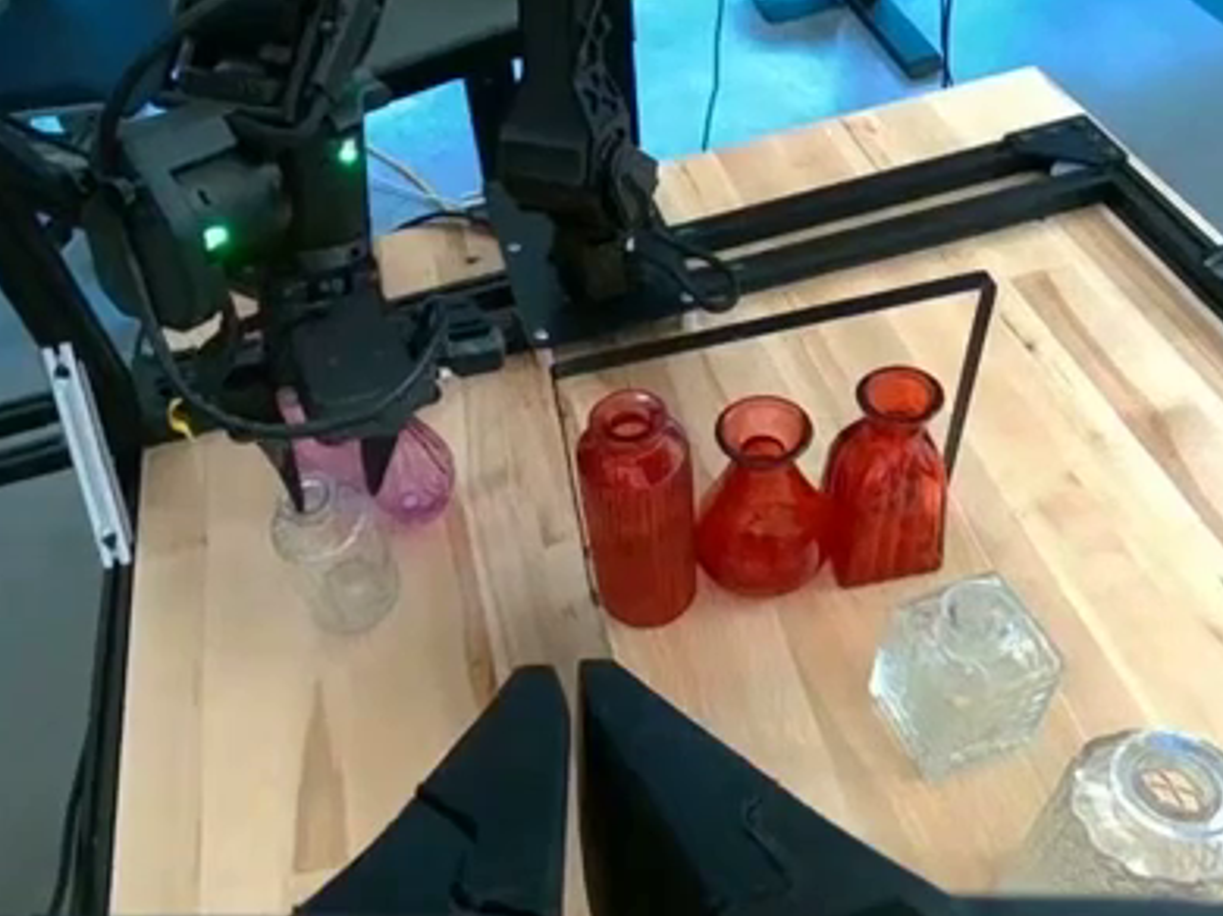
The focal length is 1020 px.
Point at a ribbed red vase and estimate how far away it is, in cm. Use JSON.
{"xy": [882, 468], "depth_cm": 47.0}
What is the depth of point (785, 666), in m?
0.503
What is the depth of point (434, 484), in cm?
64.1
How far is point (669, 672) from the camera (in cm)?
51.3
